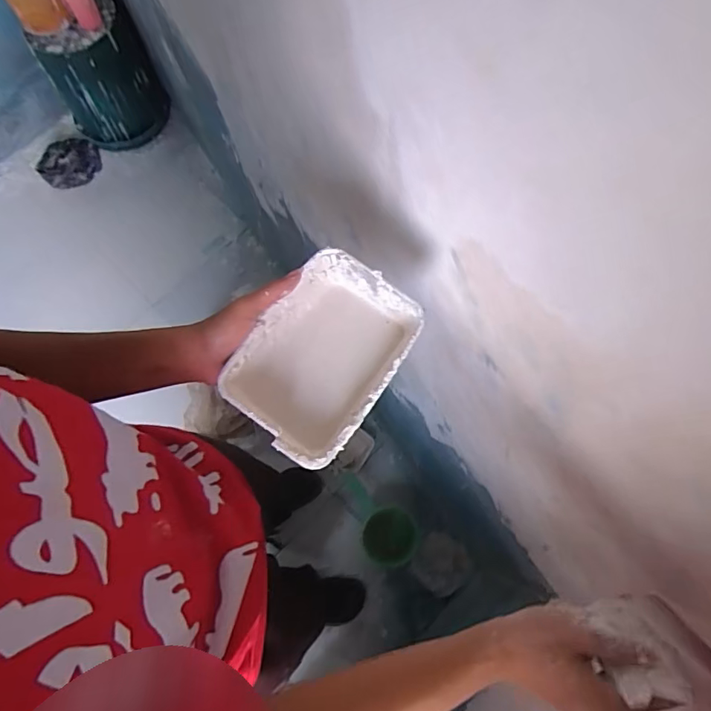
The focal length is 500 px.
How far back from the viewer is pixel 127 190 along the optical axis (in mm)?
1635

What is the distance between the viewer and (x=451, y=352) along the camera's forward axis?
0.621 meters

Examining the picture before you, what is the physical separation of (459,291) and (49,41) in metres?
1.431

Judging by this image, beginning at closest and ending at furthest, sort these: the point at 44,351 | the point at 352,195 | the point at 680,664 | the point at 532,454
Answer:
the point at 680,664 → the point at 44,351 → the point at 532,454 → the point at 352,195

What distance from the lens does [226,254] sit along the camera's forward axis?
154.6 cm

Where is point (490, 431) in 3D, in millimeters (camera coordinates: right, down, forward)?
(172, 97, 639)

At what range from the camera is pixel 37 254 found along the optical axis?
5.461ft

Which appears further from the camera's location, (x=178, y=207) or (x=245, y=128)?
(x=178, y=207)

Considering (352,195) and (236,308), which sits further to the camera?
(352,195)

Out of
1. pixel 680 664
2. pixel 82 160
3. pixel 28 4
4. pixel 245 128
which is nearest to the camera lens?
pixel 680 664

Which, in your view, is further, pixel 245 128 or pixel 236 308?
pixel 245 128

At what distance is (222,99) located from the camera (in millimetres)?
1025

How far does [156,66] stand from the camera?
1.431m

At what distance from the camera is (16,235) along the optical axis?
1646 millimetres

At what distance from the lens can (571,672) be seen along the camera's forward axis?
1.164ft

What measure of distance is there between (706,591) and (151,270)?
1.651 meters

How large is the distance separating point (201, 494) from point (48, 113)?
1755 mm

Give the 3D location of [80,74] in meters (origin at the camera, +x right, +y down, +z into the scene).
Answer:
(-0.755, -0.773, 1.376)

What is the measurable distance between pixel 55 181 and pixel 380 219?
1380 mm

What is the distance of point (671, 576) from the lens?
17.31 inches

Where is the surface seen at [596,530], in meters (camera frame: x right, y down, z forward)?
(0.258, 0.187, 0.536)

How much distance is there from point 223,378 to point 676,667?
41.5 centimetres

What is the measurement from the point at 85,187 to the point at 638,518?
175.5cm
